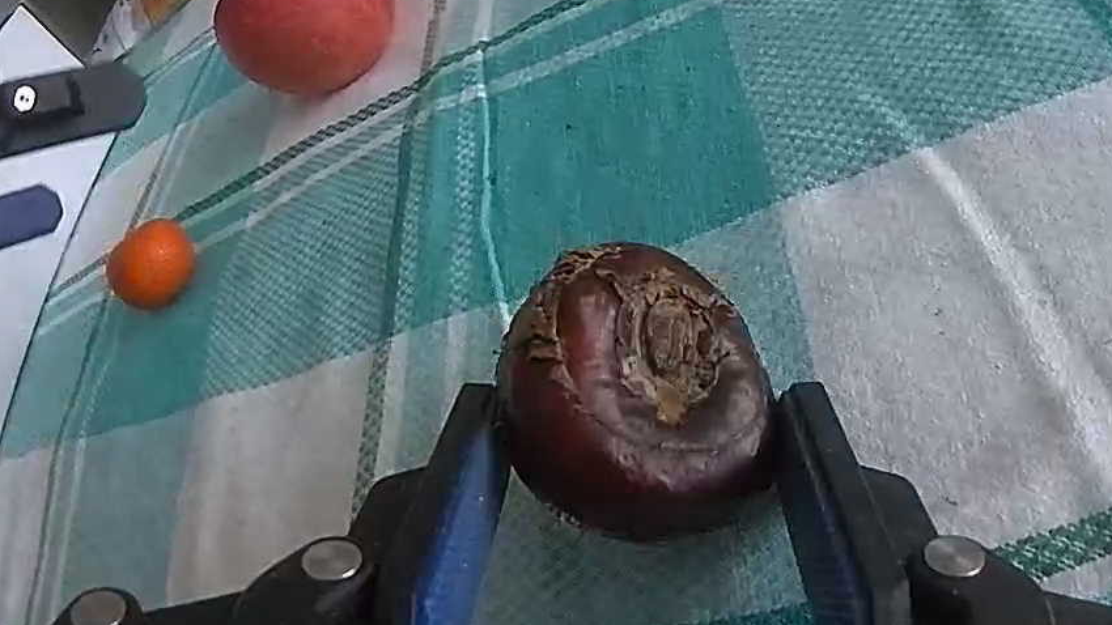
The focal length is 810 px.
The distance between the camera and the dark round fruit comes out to 4.3 in.
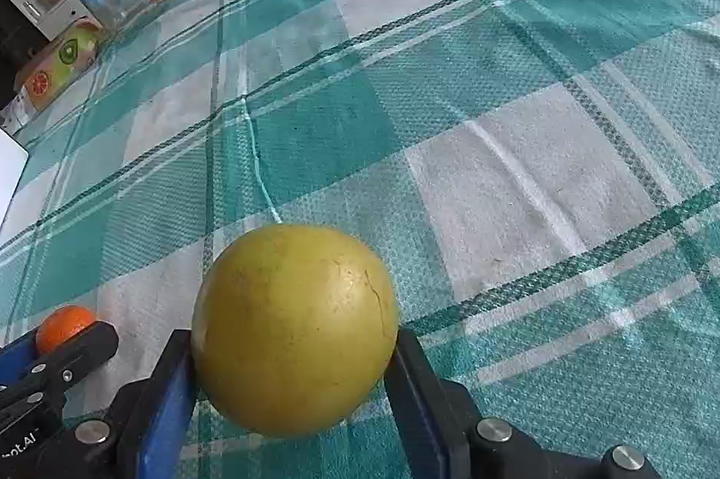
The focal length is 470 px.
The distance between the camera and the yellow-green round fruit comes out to 3.8 in.
